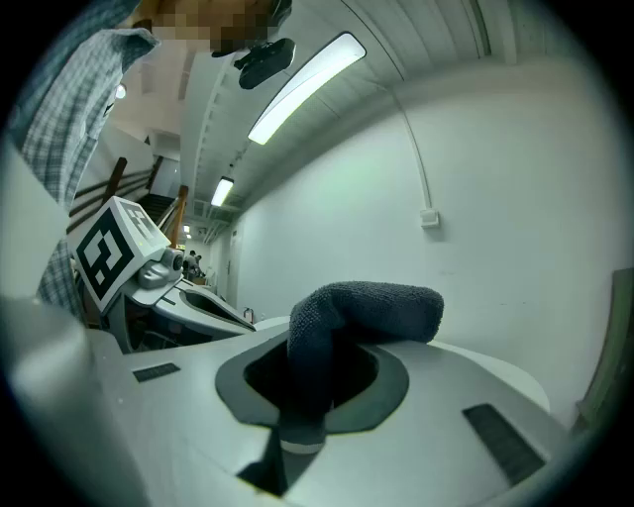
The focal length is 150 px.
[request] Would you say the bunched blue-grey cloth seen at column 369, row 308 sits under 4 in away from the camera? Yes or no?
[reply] Yes
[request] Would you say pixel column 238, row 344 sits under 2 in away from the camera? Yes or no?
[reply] No
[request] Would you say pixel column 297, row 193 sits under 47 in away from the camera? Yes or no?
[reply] No
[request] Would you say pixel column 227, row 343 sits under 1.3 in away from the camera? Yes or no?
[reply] No
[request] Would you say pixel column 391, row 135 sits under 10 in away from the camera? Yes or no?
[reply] No
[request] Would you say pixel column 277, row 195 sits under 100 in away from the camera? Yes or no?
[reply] Yes
